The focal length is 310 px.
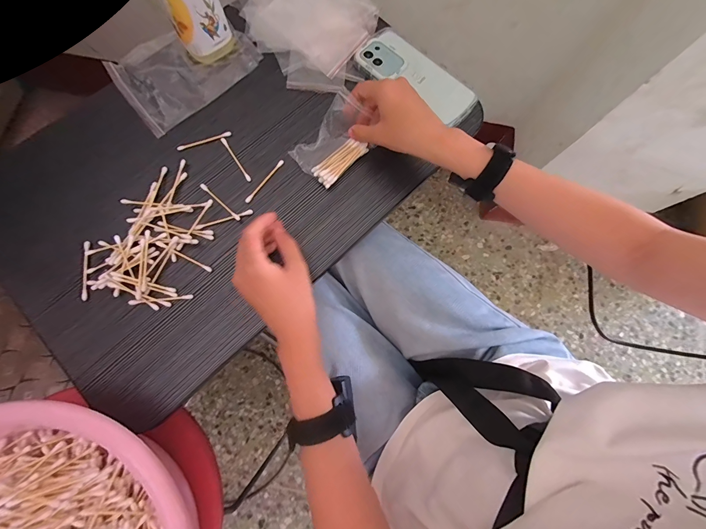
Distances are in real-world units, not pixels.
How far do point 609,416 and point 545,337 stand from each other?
210 mm

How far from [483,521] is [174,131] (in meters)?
0.553

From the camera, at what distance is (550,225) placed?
311 millimetres

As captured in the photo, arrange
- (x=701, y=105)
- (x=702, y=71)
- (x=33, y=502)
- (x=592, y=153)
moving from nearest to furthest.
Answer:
(x=33, y=502)
(x=702, y=71)
(x=701, y=105)
(x=592, y=153)

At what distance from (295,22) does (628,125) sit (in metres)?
0.552

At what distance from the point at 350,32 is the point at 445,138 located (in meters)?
0.217

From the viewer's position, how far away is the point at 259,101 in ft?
1.366

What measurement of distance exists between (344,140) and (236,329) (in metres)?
0.267

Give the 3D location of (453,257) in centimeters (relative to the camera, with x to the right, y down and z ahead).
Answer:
(28.8, -1.9, 87.6)

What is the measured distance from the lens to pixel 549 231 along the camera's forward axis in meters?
0.315

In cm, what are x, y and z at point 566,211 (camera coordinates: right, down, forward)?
(20.7, -5.2, 29.8)

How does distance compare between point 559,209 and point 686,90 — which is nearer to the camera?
point 559,209

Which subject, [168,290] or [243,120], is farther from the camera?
[243,120]

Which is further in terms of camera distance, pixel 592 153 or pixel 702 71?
pixel 592 153

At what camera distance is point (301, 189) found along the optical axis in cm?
38.2

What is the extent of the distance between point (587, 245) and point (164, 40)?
58.0 cm

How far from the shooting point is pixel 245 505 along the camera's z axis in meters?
0.730

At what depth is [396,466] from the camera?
1.138 feet

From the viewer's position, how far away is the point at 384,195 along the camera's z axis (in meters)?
0.392

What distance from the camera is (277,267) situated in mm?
295

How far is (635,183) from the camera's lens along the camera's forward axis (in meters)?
0.635

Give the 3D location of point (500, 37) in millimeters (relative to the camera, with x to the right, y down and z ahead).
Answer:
(271, -417, 566)

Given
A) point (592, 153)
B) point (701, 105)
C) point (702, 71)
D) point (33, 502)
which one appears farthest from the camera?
point (592, 153)
